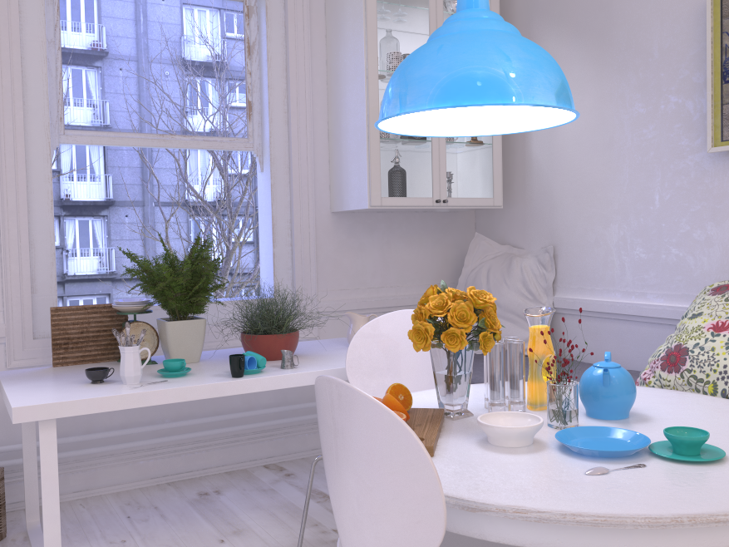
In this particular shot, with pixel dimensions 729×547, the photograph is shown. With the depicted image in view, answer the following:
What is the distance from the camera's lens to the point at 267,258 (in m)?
3.77

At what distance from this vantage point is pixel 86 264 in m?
6.40

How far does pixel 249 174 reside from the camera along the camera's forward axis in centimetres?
476

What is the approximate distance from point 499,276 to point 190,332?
1.74m

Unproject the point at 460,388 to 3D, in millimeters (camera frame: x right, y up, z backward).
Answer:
(243, -293, -1882)

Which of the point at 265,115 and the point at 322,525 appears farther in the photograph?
the point at 265,115

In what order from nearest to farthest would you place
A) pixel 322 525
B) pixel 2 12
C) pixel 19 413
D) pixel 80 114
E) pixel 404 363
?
1. pixel 19 413
2. pixel 404 363
3. pixel 322 525
4. pixel 2 12
5. pixel 80 114

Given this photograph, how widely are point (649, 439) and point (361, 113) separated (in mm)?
2311

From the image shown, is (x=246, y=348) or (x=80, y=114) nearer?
(x=246, y=348)

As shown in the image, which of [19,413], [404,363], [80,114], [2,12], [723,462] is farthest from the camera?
[80,114]

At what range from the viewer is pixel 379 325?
2577 mm

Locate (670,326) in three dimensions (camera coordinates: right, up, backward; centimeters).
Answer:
(131, -23, -318)

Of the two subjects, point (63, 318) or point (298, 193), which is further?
point (298, 193)

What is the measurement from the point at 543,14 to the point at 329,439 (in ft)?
9.93

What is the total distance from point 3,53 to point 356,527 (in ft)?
8.66

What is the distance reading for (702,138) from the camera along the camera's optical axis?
3.00 meters

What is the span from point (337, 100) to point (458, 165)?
0.69 metres

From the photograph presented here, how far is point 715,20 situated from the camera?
9.38 ft

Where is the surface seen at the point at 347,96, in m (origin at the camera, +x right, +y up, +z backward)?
(-0.09, 0.87, -3.62)

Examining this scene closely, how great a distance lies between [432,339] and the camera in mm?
1870

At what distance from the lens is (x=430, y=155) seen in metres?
3.64

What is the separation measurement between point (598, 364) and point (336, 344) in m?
1.63

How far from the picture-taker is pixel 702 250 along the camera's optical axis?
3025 mm
